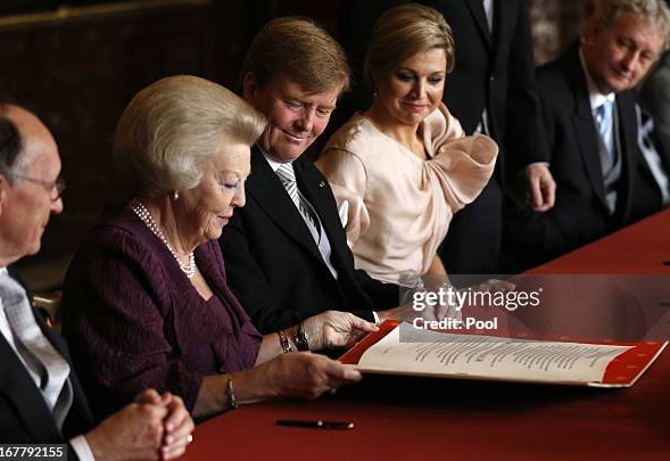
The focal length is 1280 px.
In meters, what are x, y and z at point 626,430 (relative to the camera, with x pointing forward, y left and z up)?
(2.21, -0.50, -0.35)

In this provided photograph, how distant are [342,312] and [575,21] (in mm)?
5632

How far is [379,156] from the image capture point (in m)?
3.76

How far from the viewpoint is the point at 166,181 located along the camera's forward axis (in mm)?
2532

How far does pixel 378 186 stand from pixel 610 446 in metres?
1.72

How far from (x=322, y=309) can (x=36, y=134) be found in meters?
1.32

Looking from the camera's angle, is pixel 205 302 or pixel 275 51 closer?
pixel 205 302

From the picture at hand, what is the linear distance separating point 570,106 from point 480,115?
650 millimetres

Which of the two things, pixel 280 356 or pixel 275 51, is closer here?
pixel 280 356

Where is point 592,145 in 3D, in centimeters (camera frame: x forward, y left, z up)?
(522, -105, 35)

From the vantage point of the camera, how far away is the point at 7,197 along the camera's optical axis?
2.02m

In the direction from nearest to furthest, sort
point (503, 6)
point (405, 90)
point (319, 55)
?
1. point (319, 55)
2. point (405, 90)
3. point (503, 6)

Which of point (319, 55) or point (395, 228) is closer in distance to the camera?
point (319, 55)

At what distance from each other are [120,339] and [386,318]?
3.30 feet

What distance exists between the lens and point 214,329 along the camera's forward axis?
260cm

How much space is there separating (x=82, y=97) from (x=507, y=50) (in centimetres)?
315

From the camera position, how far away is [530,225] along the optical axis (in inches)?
197

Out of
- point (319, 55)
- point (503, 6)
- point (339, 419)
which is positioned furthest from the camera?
point (503, 6)

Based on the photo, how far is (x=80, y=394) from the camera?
7.32 ft

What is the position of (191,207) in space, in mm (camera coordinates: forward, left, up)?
(2584, 290, 46)

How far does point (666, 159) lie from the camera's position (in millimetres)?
5708

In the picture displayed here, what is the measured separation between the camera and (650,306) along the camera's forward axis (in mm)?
3202

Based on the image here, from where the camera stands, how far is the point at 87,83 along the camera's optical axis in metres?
7.25
